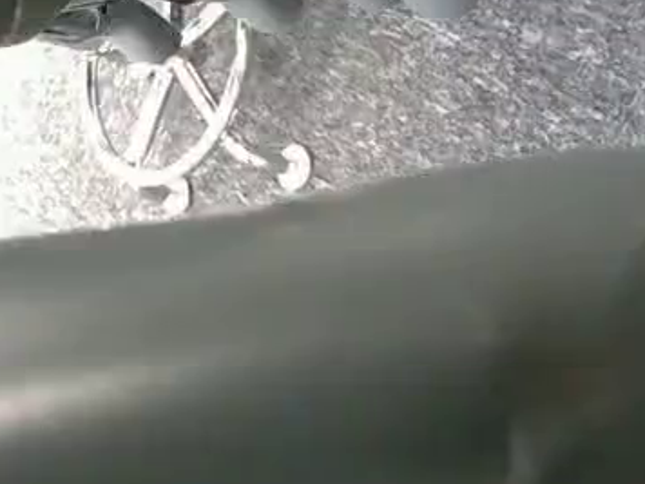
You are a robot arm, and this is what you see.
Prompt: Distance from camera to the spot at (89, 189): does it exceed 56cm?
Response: Yes.

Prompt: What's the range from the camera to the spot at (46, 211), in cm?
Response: 105.7

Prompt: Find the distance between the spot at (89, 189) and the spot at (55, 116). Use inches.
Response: 5.7

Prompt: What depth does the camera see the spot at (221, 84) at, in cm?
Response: 82.3

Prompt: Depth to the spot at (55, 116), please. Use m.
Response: 1.062

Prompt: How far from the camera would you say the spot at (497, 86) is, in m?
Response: 0.633

